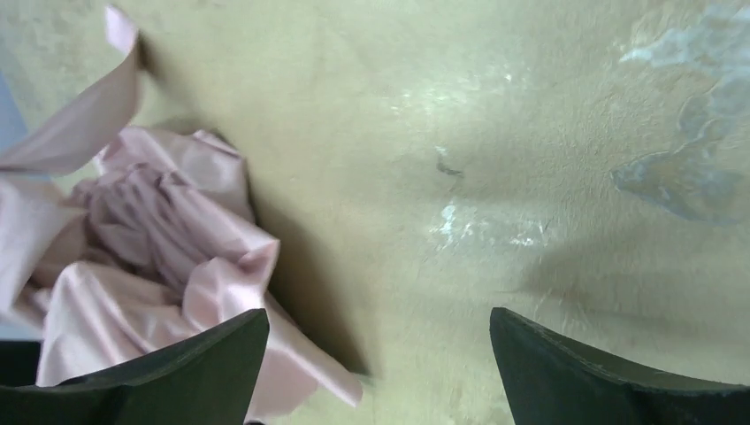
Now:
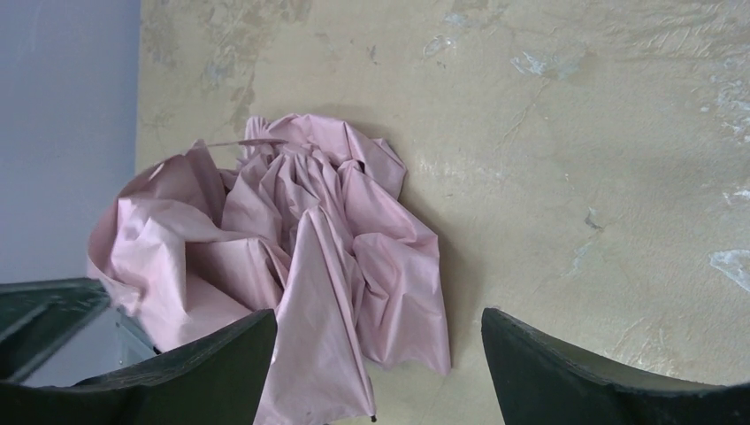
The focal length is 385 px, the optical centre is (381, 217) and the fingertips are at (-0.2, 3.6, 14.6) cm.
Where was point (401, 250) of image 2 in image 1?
[226, 279]
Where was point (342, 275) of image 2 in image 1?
[124, 340]
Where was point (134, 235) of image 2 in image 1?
out of view
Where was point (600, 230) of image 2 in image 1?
[459, 176]
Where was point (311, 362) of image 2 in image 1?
out of view
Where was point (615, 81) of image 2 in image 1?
out of view
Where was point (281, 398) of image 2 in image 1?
out of view
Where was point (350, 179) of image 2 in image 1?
[172, 197]
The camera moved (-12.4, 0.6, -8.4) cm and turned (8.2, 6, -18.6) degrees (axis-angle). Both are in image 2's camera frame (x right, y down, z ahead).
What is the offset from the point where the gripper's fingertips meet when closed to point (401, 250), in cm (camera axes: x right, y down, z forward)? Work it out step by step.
Match in image 1: (226, 279)
Lens distortion: small
Without the rotation = (226, 279) rotated by (-8.2, -6, 18.6) degrees = (151, 277)
Shift in x = 151 - 401 = -250 px
Pixels from centre = 151 - 381 = -230 px
Depth = (focal length * move right - pixels from centre * move ahead) / shift = (385 * (-12.4) - (-230) * (-8.4)) / (-250) = (-4774 - 1932) / (-250) = -6706 / (-250) = 26.8 cm
Right of the camera = (x - centre x) * depth / focal length = (401 - 381) * 26.8 / 385 = 1.4 cm
Down from the camera = (y - centre y) * depth / focal length = (250 - 217) * 26.8 / 385 = 2.3 cm
From the fingertips = (right, down, depth) - fingertips = (1.4, 2.3, 26.8) - (-0.2, 3.6, 14.6) = (1.6, -1.3, 12.2) cm
Between the fingers? no
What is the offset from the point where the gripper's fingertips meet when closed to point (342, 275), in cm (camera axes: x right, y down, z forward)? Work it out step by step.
Match in image 1: (124, 340)
Lens distortion: small
Without the rotation = (124, 340) rotated by (-8.2, -6, 18.6) degrees = (8, 307)
Shift in x = 8 - 342 = -334 px
Pixels from centre = 8 - 381 = -373 px
Depth = (focal length * move right - pixels from centre * move ahead) / shift = (385 * (-12.4) - (-373) * (-8.4)) / (-334) = (-4774 - 3133.2) / (-334) = -7907.2 / (-334) = 23.7 cm
Right of the camera = (x - centre x) * depth / focal length = (342 - 381) * 23.7 / 385 = -2.4 cm
Down from the camera = (y - centre y) * depth / focal length = (275 - 217) * 23.7 / 385 = 3.6 cm
From the fingertips = (right, down, depth) - fingertips = (-2.4, 3.6, 23.7) - (-0.2, 3.6, 14.6) = (-2.2, 0.0, 9.1) cm
Between the fingers? no
